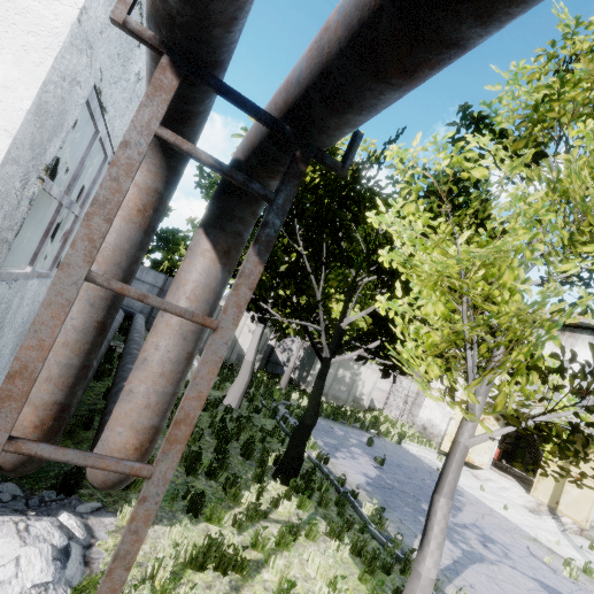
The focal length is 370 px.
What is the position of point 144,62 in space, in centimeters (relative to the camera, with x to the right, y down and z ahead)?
(-240, -370, 612)

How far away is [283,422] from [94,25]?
43.0 ft

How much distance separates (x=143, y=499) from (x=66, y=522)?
3022mm

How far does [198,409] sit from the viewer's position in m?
2.63

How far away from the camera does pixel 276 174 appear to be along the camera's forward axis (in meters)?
3.68

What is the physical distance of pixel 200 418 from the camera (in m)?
10.6

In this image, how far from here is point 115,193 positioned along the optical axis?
237 centimetres

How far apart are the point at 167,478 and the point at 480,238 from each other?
403 centimetres

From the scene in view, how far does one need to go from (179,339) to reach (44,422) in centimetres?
149

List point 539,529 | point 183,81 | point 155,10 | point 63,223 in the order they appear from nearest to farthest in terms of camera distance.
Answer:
point 155,10, point 183,81, point 539,529, point 63,223

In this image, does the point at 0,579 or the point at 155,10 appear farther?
the point at 0,579

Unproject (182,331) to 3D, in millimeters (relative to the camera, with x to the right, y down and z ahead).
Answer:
(-1265, 393, 4158)

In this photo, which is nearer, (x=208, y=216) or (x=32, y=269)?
(x=208, y=216)

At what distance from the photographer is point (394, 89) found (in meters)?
1.96

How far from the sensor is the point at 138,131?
2398mm

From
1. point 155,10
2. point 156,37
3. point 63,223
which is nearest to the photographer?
point 155,10

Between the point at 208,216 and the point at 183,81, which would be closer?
the point at 183,81

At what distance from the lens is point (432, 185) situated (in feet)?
19.7

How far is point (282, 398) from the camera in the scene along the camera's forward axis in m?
18.2

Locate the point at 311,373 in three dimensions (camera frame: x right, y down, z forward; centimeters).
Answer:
(106, 521, 2445)

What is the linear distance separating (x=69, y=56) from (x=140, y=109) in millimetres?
1836

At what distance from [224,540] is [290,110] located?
5.62 m

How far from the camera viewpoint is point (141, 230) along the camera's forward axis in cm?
401
